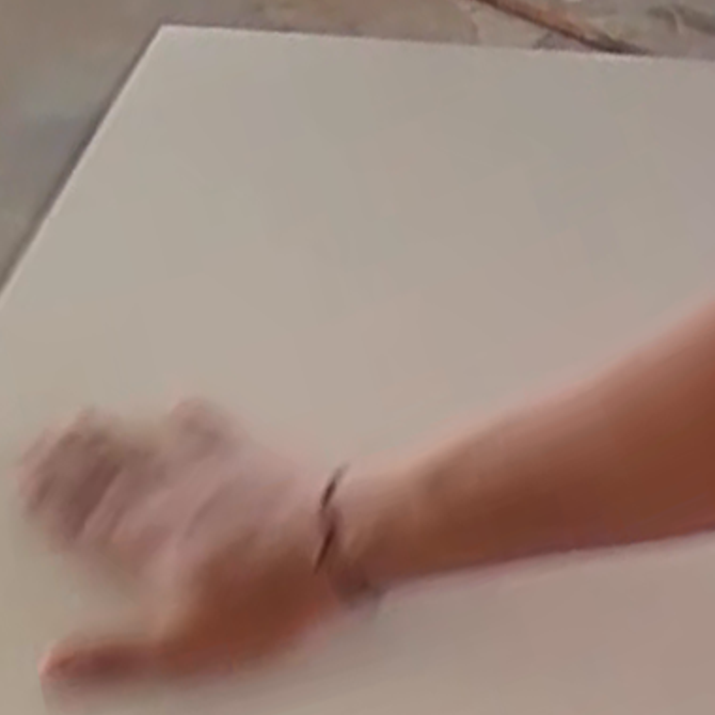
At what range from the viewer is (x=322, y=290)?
80.0cm

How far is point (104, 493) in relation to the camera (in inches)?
24.30

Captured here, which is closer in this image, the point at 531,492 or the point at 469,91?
the point at 531,492

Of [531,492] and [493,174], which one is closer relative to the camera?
[531,492]

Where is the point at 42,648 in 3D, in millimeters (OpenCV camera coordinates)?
(-121, 112, 573)

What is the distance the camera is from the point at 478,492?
1.768ft

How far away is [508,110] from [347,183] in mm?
115

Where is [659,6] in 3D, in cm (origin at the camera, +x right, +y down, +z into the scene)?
(19.3, -22.4, 92.3)

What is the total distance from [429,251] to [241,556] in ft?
1.017

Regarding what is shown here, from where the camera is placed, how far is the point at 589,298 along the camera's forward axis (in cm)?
87.1

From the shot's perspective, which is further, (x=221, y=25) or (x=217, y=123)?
(x=221, y=25)

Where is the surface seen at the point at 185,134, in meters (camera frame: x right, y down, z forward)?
(-0.093, -0.121, 0.804)

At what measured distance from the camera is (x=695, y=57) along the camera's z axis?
90.8 centimetres

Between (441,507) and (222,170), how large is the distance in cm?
32.5

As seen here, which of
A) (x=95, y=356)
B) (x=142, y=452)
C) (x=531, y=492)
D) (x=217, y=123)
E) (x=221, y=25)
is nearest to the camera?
(x=531, y=492)

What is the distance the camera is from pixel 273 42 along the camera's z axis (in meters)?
0.911

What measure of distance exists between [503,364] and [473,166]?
4.65 inches

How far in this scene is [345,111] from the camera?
85.5 cm

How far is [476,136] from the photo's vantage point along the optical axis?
0.863 meters

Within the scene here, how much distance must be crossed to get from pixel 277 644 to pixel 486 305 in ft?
1.098

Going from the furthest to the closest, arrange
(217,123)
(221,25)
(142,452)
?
(221,25) > (217,123) > (142,452)

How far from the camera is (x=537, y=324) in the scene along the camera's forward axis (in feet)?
2.843

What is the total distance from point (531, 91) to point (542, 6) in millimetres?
93
